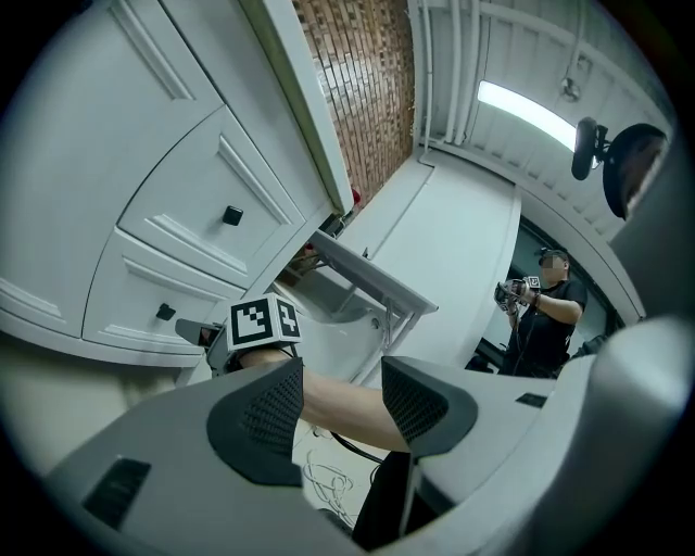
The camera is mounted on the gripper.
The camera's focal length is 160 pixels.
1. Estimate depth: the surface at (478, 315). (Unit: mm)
~997 millimetres.
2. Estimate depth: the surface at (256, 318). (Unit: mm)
~177 millimetres.
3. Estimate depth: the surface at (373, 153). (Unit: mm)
~1103 millimetres.
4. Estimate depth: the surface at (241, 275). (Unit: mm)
~317 millimetres.
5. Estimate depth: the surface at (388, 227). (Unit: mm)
~1340 millimetres.
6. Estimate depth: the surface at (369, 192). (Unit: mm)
~1398 millimetres.
